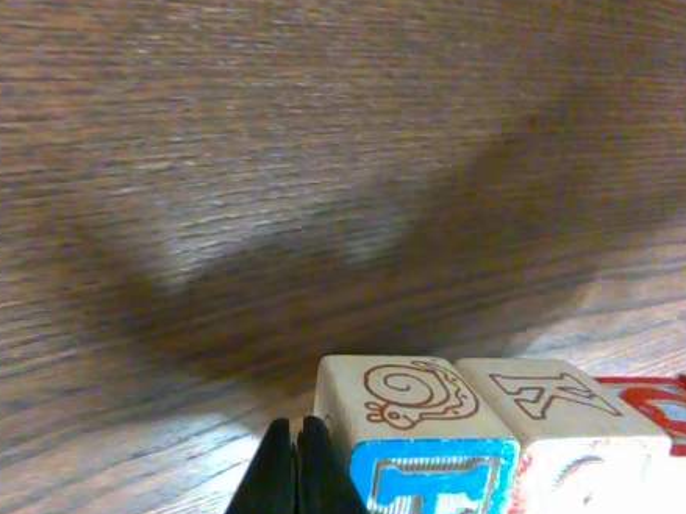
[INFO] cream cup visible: no
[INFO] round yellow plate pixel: round yellow plate not found
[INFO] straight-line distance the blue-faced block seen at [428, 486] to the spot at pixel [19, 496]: 7.1 centimetres
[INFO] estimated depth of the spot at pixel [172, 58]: 7.9 centimetres
